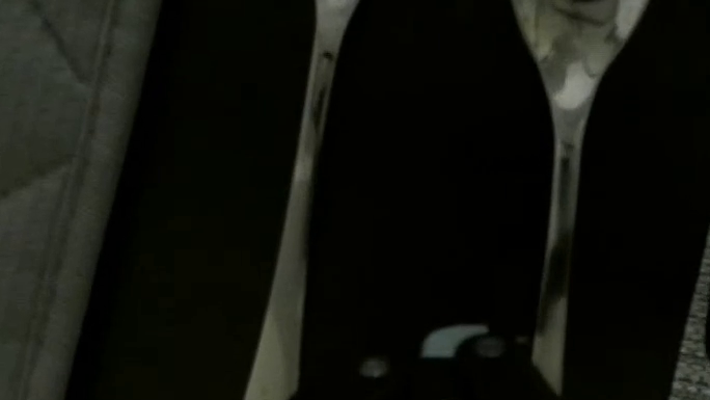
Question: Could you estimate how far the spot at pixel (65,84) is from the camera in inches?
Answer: In this image, the depth of the spot at pixel (65,84) is roughly 6.9 inches.

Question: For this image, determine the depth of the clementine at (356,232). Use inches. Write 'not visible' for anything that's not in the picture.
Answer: not visible

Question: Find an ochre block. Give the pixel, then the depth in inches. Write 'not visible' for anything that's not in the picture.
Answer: not visible

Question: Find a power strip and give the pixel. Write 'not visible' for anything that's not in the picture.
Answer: not visible

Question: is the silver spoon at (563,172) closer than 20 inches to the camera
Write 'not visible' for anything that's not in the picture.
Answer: yes

